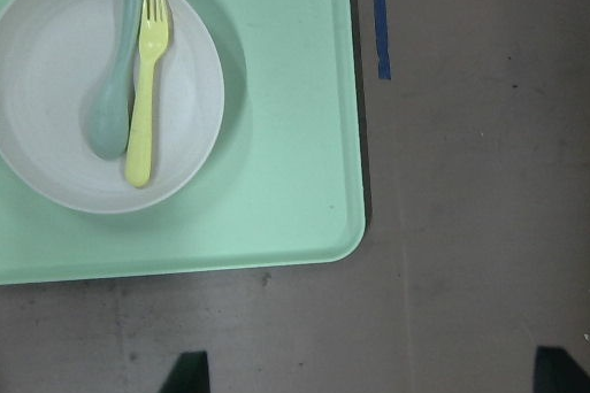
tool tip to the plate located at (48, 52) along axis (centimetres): 29.4
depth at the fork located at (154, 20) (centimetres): 43.3
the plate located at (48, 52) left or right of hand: left
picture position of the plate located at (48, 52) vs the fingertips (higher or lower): higher
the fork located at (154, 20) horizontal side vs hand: left
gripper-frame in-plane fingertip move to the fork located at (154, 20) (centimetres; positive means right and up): [-15.6, 15.2]
